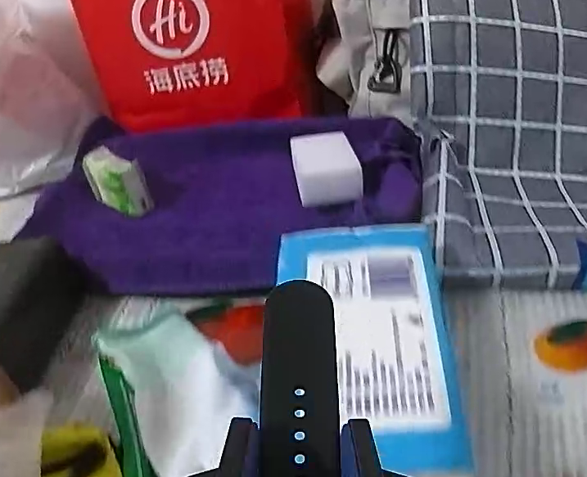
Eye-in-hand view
Q1. Say the depth of point (163, 269).
A1. 34.8 cm

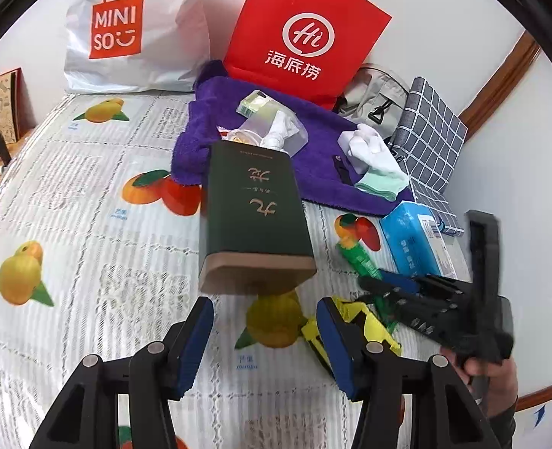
Q2. Say the depth of point (433, 247).
A2. 26.7 cm

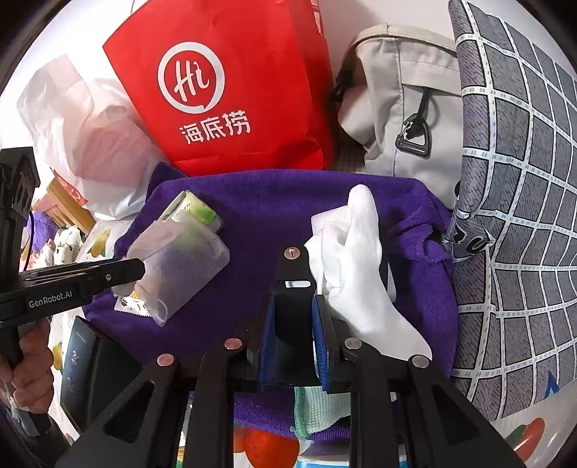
Q3. Say the depth of point (213, 188).
A3. 24.4 cm

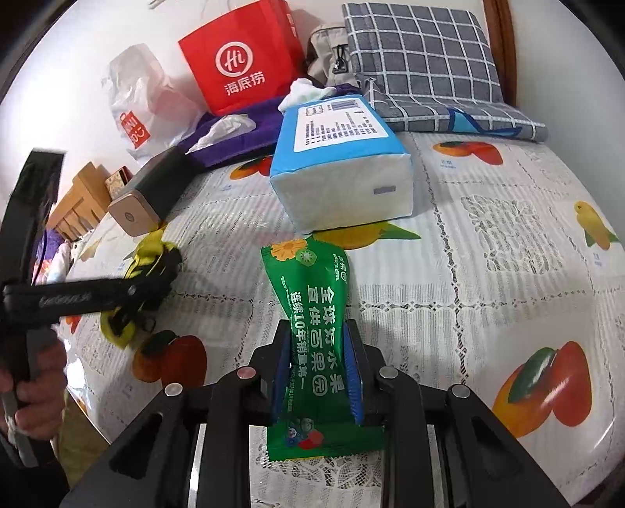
Q4. Say the depth of point (279, 384).
A4. 7.5 cm

